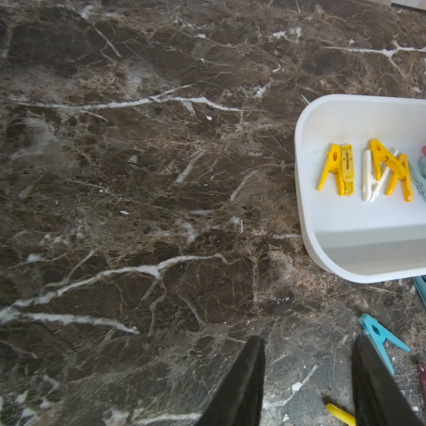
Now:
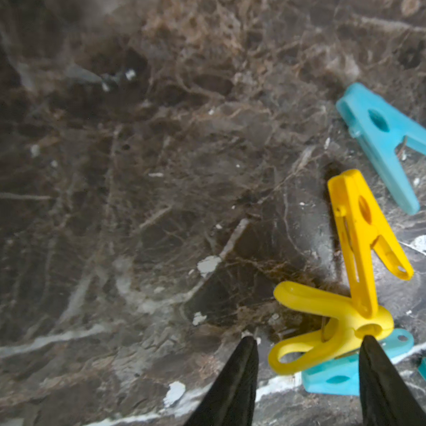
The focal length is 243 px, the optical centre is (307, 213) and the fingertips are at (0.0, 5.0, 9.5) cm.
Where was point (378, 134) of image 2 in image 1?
[375, 336]
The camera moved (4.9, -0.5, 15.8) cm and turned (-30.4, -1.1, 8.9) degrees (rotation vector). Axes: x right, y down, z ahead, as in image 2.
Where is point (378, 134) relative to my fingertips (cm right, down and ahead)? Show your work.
Same point in image 1: (375, 336)
Lens distortion: small, but non-square pixels can throw off triangulation
Estimated depth ≈ 9.3 cm
Right of the camera ≈ 2.7 cm
Down from the camera ≈ -2.8 cm
From the fingertips = (right, down, depth) − fingertips = (2.7, -2.8, 9.3) − (0.0, 5.0, 9.5) = (2.7, -7.8, -0.2) cm
Between the fingers? no
